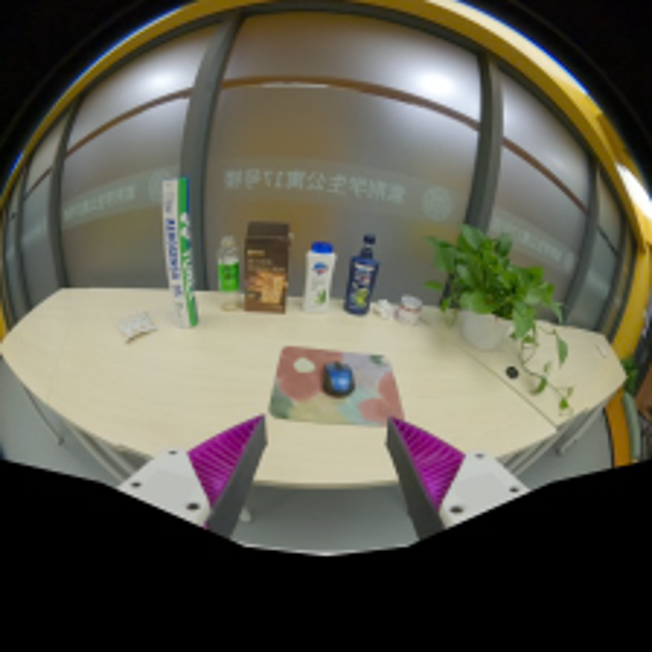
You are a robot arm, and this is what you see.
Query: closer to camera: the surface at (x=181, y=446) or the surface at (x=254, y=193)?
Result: surface at (x=181, y=446)
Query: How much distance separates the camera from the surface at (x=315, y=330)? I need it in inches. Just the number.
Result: 26.6
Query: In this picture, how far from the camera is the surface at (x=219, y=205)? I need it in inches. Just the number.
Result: 28.9
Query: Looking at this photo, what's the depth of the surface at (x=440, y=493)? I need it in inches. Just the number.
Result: 3.1
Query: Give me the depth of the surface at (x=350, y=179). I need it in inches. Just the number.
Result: 28.2
